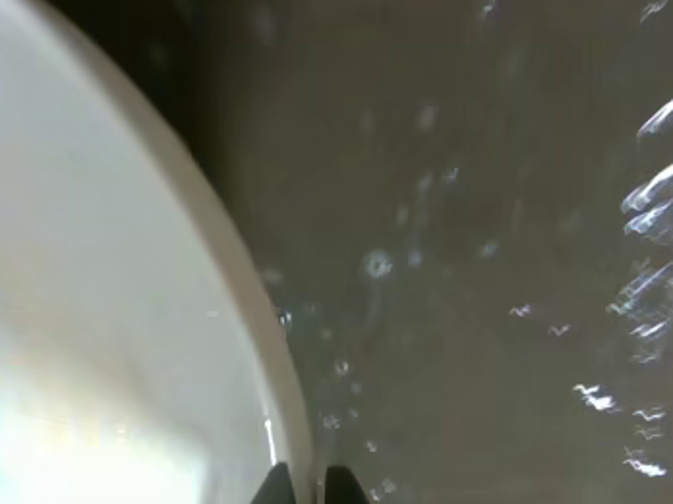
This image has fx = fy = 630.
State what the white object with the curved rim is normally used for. serving food
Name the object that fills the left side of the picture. a white plate or dish
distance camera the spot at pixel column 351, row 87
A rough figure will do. About 108mm.
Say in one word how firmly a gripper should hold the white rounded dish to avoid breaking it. gently
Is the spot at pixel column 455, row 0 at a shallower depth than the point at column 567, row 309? Yes.
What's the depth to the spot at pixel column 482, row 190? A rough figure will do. Its depth is about 112mm.
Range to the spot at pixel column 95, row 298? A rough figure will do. 114mm, roughly.
